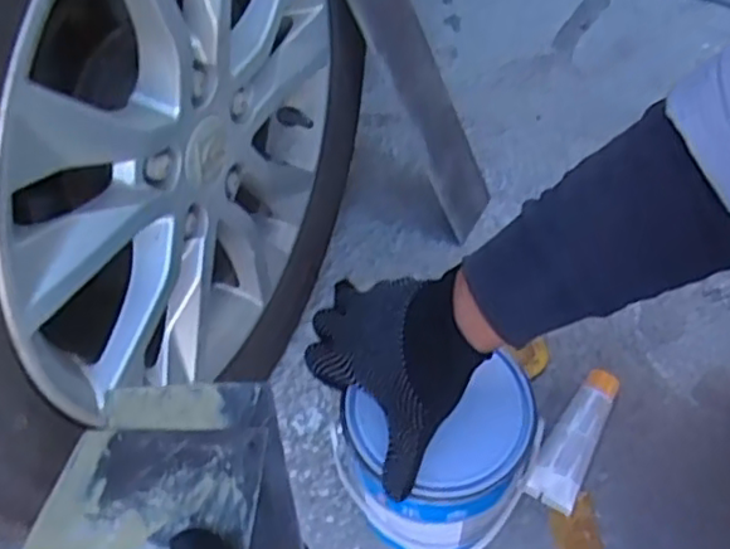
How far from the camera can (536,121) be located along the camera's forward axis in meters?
1.03

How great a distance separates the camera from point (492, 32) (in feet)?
3.73

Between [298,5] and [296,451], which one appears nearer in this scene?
[298,5]

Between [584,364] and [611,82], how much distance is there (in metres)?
0.47

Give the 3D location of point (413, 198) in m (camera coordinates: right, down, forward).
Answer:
(0.059, -0.093, 0.940)

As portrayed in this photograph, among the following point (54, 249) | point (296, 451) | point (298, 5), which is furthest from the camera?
point (296, 451)

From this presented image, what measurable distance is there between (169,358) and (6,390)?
203mm

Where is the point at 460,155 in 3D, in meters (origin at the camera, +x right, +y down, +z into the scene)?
(0.107, -0.134, 0.867)

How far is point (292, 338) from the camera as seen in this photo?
2.702 ft

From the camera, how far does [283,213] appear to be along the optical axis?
77.2cm

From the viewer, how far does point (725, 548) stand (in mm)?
691

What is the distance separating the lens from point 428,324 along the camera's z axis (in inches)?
21.03

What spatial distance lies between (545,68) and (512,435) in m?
0.68

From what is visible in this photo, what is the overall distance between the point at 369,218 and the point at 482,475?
413 mm

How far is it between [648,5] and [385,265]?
24.24 inches

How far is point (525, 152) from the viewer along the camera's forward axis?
992mm

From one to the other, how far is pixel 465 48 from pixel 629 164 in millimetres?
751

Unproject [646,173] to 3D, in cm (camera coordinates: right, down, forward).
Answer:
(15.4, -5.6, 42.3)

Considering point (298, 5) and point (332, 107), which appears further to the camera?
point (332, 107)

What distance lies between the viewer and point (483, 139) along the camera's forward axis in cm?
101.2

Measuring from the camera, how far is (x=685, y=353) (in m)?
0.80

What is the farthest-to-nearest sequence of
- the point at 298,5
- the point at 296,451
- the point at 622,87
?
the point at 622,87 > the point at 296,451 > the point at 298,5

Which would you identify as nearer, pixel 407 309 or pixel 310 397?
pixel 407 309
